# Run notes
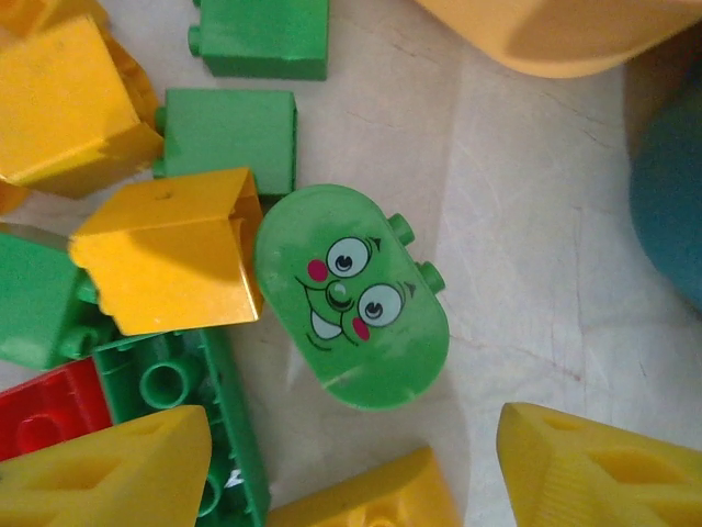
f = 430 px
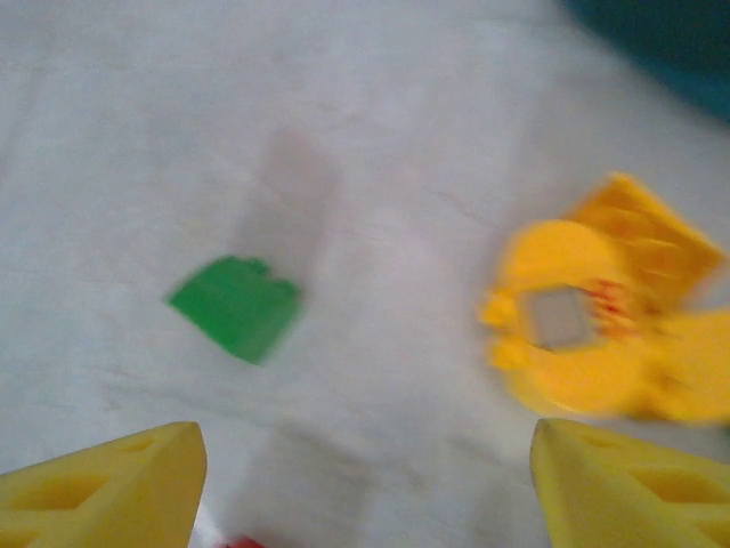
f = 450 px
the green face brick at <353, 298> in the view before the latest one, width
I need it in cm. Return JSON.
{"result_cm": 3.8}
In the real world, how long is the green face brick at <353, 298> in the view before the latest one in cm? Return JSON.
{"result_cm": 6.2}
